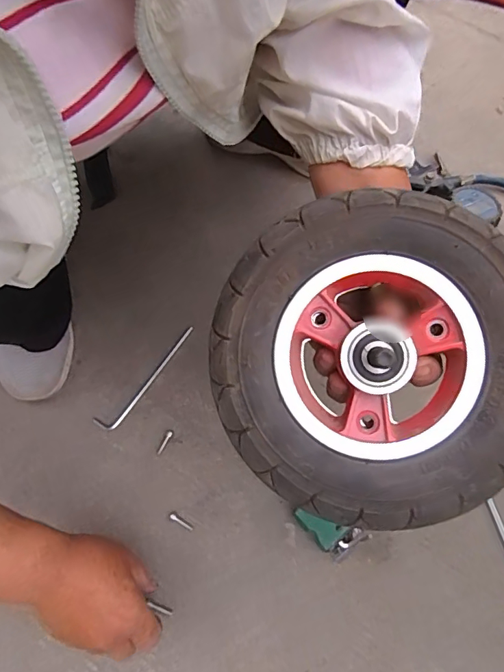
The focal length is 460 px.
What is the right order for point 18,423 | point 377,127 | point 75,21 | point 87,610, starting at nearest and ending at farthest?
point 75,21
point 377,127
point 87,610
point 18,423

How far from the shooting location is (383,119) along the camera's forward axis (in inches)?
11.78

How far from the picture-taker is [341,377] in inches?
10.10

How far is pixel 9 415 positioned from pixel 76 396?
80 mm

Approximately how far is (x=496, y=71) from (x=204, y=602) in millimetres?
874

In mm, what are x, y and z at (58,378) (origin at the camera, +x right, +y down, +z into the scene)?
(-225, 50, 530)

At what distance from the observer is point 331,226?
239 millimetres

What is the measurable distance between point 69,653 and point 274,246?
1.488 feet

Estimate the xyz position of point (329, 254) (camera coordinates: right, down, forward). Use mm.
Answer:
(41, -43, 239)

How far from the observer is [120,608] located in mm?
369

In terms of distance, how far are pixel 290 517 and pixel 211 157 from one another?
495mm

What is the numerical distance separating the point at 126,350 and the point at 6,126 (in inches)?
15.80

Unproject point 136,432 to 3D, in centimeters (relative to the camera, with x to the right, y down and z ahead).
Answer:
(-13.2, 11.0, 52.2)

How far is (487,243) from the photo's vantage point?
0.228 meters

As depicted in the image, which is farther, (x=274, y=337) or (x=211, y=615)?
(x=211, y=615)

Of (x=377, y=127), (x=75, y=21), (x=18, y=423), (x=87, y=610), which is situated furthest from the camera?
(x=18, y=423)

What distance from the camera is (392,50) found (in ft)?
1.003

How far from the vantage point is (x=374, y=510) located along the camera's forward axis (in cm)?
23.1

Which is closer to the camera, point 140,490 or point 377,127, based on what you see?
point 377,127

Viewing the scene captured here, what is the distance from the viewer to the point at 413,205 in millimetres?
234

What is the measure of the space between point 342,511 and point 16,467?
1.367ft

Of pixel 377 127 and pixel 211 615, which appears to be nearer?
pixel 377 127

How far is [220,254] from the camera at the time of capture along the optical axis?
1.996ft
